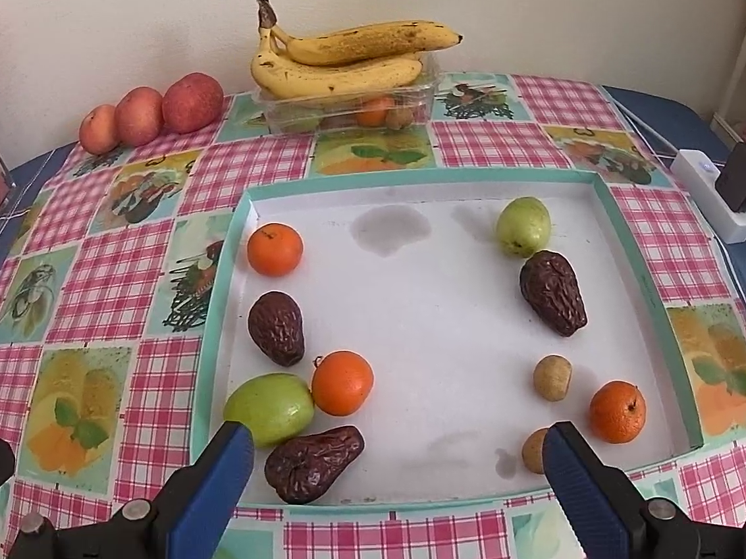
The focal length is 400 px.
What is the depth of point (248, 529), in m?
0.196
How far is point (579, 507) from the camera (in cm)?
8.2
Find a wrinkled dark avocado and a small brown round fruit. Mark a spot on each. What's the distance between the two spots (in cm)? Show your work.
Wrinkled dark avocado: pixel (548, 284), depth ≈ 23.7 cm
Small brown round fruit: pixel (552, 374), depth ≈ 21.7 cm
Difference in the image plane ≈ 5.3 cm
Depth difference = 23.7 - 21.7 = 2.0 cm
Total distance = √(difference in the image plane² + depth difference²) = √(5.3² + 2.0²) = 5.7 cm
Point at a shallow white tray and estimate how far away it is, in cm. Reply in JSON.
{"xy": [402, 278], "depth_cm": 27.6}
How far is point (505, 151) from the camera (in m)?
0.350
